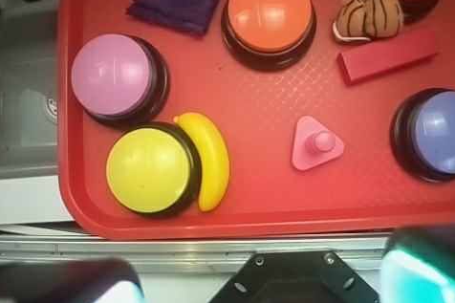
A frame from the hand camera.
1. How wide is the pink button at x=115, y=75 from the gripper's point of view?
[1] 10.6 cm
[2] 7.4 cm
2
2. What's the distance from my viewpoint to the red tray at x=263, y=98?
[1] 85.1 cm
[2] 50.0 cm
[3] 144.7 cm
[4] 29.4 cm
4
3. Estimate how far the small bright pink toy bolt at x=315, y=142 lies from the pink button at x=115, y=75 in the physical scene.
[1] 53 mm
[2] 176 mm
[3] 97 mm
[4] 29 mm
2
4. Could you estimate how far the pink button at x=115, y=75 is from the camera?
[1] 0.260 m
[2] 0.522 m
1
